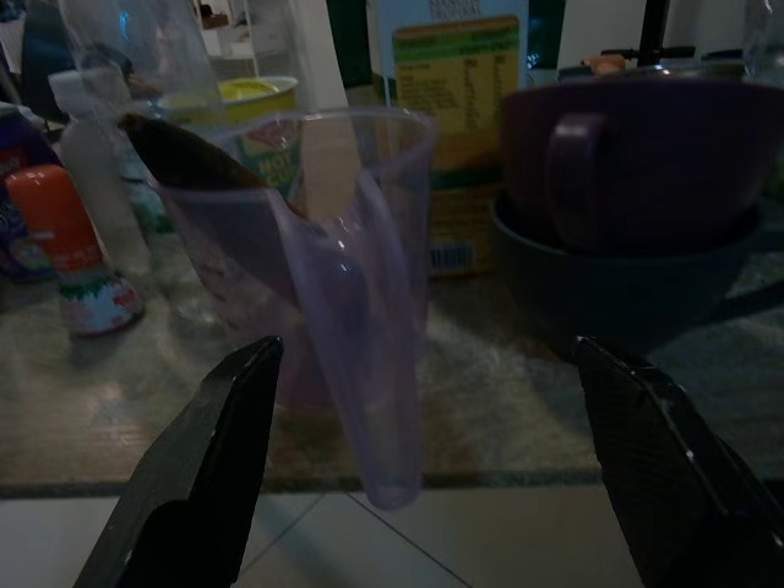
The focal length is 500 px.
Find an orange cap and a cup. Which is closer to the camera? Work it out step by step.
Orange cap: at (42, 190), depth ≈ 25.2 cm
Cup: at (632, 303), depth ≈ 18.0 cm
Depths: 18.0 < 25.2
Closer to the camera: cup
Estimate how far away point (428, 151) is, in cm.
19.1
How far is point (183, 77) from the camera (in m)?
0.243
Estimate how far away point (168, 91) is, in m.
0.242
